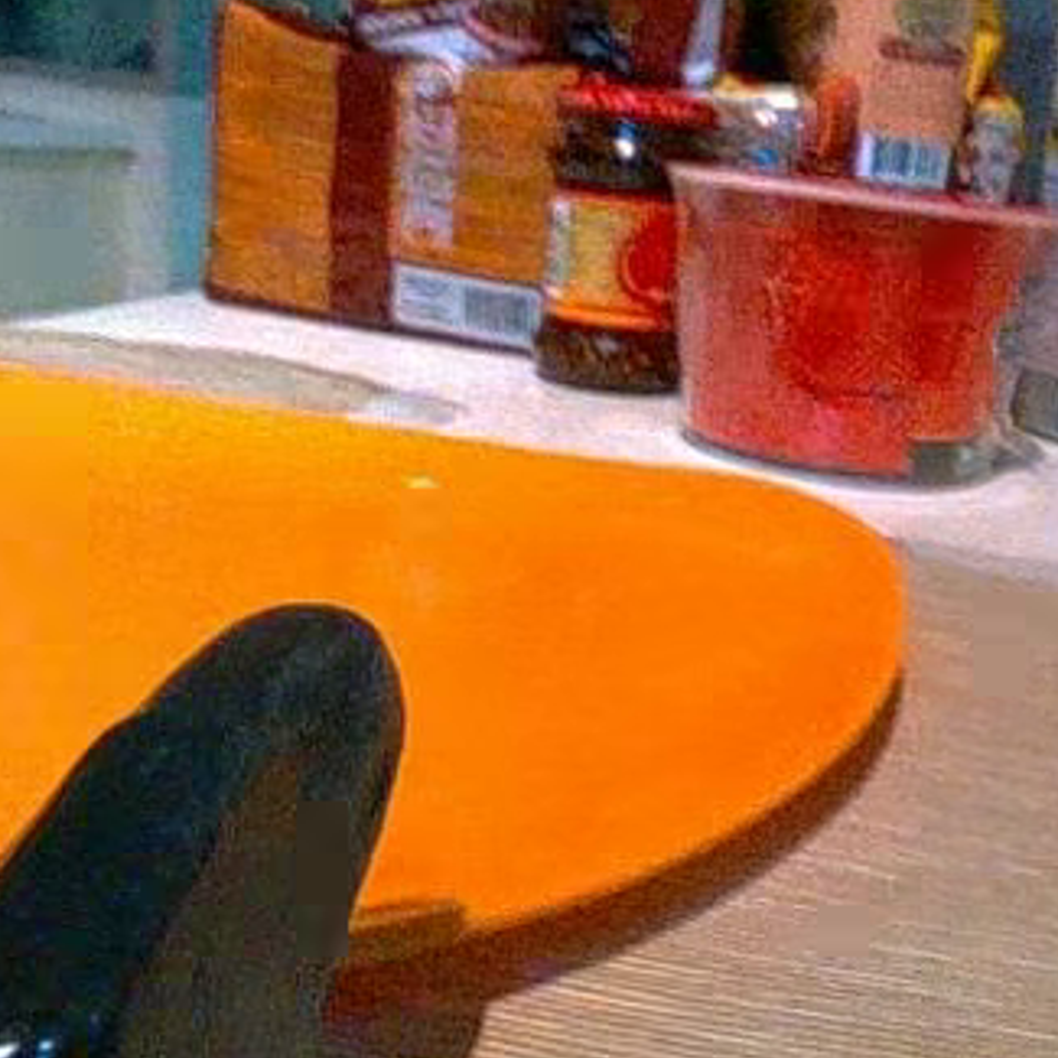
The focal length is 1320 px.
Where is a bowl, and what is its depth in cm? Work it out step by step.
Location: (838, 307)
Edges: (679, 304), (994, 349)
Apparent span = sqrt((994 - 679)**2 + (349 - 304)**2) = 318 px
Real span ~ 9.8 cm
Depth = focal length * real span / apparent span = 1320 * 9.8 / 318 = 40.7 cm
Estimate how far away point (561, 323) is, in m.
0.48
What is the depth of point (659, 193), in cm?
46.3
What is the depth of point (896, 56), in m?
0.40
